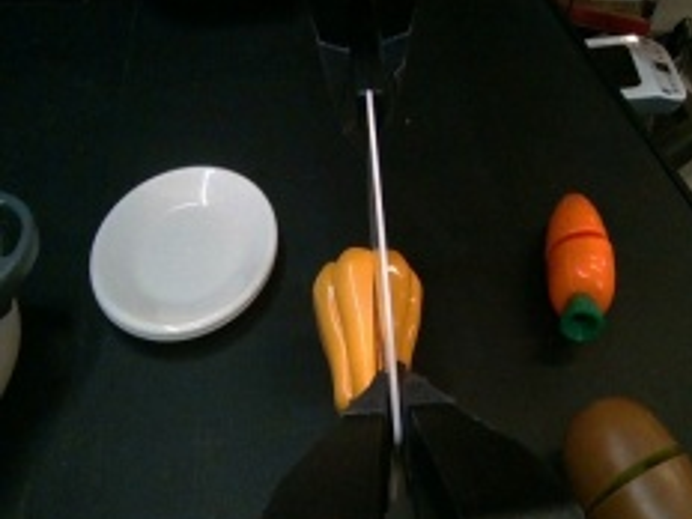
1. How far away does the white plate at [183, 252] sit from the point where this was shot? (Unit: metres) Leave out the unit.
0.285
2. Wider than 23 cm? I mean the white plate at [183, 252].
No.
